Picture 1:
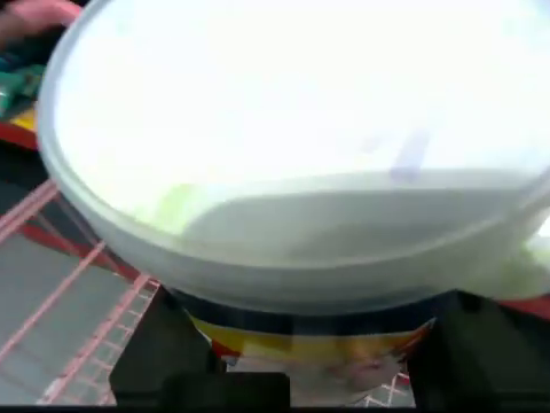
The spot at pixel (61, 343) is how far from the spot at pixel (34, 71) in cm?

71.8

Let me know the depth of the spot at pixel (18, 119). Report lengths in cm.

85.2

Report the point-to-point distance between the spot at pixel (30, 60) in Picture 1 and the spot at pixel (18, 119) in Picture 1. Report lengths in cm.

24.5

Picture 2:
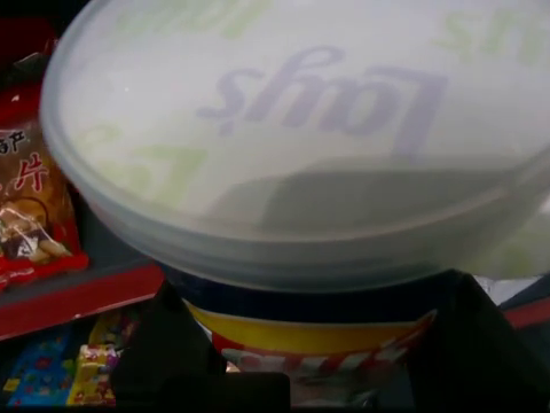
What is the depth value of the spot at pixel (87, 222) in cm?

49.1

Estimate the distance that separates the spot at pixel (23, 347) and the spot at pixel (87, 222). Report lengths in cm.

58.9

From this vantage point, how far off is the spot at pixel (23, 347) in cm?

86.4

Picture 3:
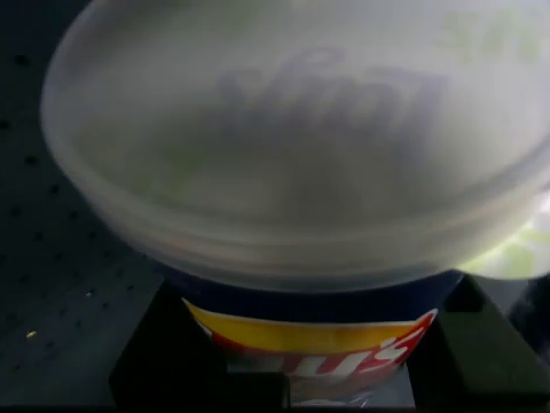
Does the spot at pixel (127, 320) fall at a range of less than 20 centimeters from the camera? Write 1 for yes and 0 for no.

0

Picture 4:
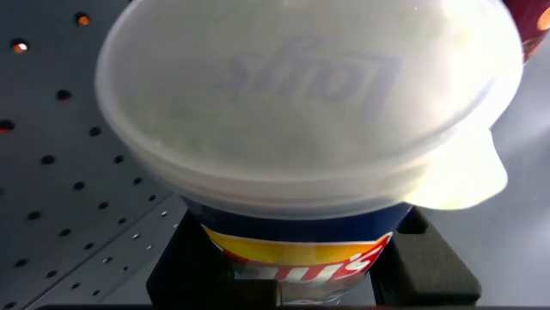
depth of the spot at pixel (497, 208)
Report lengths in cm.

24.1

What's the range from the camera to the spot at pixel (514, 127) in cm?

29.6

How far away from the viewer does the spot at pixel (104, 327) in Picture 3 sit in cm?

32.5

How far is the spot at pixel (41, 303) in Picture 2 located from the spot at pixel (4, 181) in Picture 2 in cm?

15.3

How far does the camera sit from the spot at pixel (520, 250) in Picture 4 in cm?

21.8

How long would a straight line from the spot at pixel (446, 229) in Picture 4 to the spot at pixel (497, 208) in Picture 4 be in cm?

5.1

